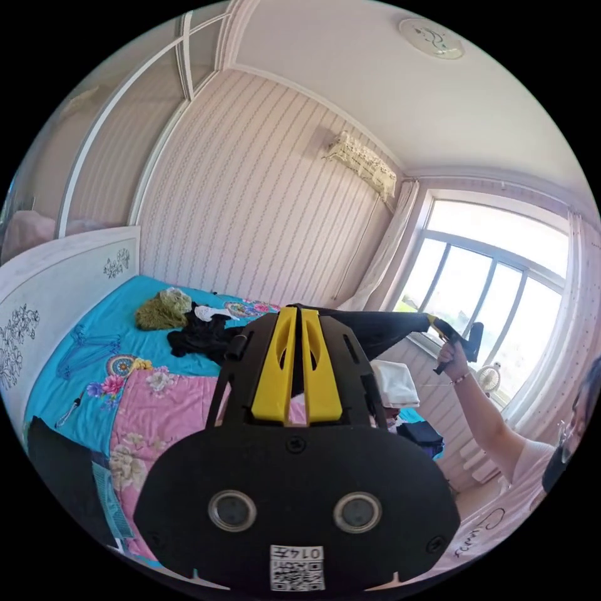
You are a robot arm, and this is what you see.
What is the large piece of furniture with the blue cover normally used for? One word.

Sleeping

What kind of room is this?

A bedroom

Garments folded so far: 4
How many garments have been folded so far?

4 garments have been folded so far.

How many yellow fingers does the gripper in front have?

The gripper in front has two yellow fingers.

Find the distance between the pink floral quilt at 162,406 and the camera.

0.58 metres.

